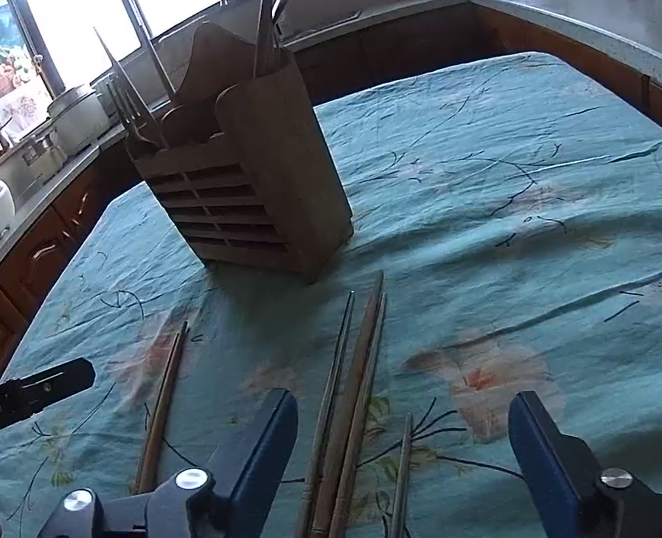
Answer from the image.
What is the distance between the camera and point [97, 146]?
~1461 mm
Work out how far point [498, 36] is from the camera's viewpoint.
~863 mm
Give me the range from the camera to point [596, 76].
~428 mm
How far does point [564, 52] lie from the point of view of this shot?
~504 mm
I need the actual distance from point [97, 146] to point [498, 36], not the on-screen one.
~1487 mm
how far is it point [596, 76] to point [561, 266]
~402 mm
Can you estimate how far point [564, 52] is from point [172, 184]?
~577 mm
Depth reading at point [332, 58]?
~1194 mm
